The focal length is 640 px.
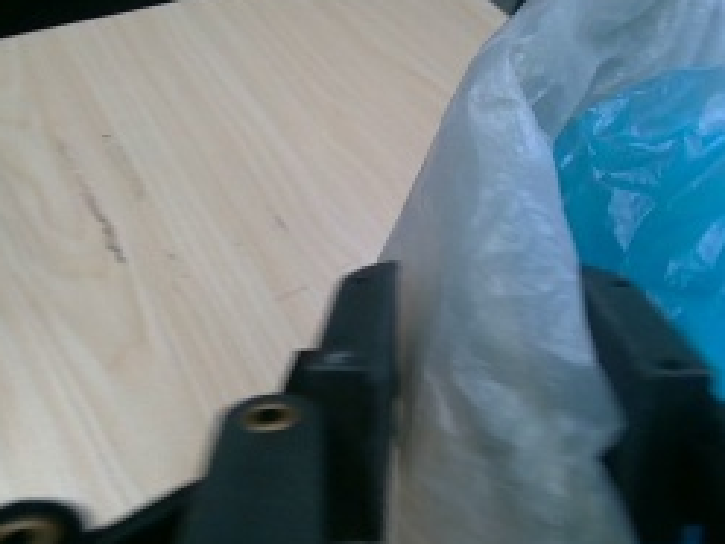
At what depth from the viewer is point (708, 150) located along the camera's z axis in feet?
0.465

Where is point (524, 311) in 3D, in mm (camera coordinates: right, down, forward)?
(21, 5, 79)

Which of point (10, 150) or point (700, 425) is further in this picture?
point (10, 150)

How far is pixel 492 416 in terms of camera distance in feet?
0.250

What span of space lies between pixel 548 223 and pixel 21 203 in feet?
1.122

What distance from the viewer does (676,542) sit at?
69 mm

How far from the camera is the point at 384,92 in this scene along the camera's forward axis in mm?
428

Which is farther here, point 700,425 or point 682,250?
point 682,250

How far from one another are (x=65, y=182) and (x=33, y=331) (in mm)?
96

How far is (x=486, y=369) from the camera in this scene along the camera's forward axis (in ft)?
0.256

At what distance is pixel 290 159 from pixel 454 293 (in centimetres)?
31.5

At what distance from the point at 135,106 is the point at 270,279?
0.159 m

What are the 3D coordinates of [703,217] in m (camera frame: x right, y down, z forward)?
(0.077, -0.012, 0.138)

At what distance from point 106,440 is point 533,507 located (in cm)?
24.7

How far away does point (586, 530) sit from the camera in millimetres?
71

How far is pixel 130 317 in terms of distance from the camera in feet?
1.037

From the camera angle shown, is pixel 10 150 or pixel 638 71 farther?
pixel 10 150

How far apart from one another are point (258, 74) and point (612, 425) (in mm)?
403

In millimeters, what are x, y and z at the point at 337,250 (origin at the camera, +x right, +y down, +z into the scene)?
(-12, -12, 347)

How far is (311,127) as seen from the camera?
404 millimetres

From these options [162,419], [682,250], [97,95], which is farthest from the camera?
[97,95]

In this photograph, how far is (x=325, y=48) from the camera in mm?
454

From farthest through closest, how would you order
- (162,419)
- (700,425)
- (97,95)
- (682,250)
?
1. (97,95)
2. (162,419)
3. (682,250)
4. (700,425)
